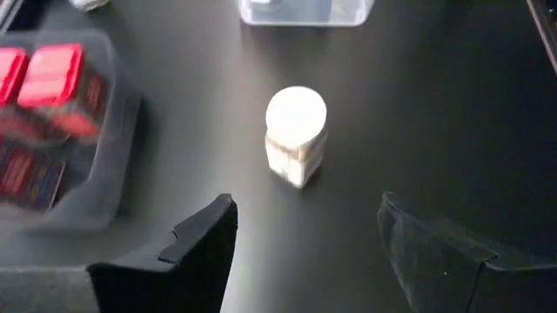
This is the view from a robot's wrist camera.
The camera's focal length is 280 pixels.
Input: What is the depth value of the red-topped spice jar at column 63, row 94, in cm? Leave out the unit.
Output: 25.5
Input: Quick one: is the white cap at column 297, row 109 under 3 cm wide? Answer yes or no.
Output: No.
Input: Camera-to-white cap at column 297, row 109 range, in cm? Leave out the unit.
Output: 21.4
